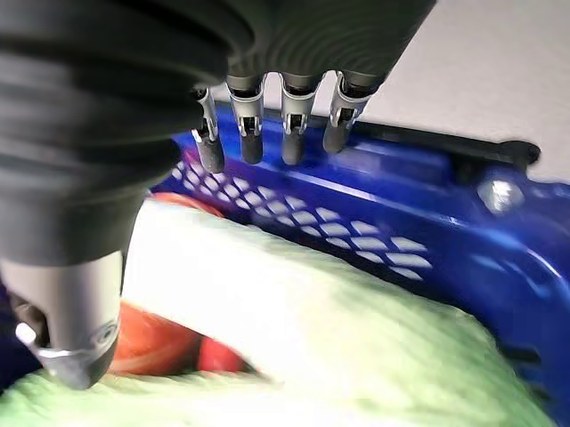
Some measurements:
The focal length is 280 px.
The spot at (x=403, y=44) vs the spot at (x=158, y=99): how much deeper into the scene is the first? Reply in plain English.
0.8 in farther.

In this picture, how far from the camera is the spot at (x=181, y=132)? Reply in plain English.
About 2.4 in from the camera.

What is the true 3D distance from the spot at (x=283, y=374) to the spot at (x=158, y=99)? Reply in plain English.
5.6 in

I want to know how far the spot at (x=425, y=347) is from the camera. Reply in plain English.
I'd estimate 4.6 in.

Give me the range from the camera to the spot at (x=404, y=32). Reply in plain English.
About 2.6 in.

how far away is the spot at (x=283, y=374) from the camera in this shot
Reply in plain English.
I'd estimate 5.8 in.

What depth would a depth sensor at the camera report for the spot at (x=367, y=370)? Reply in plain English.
Somewhere near 4.7 in.

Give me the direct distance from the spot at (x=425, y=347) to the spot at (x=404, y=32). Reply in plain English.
Best guess: 4.4 in.

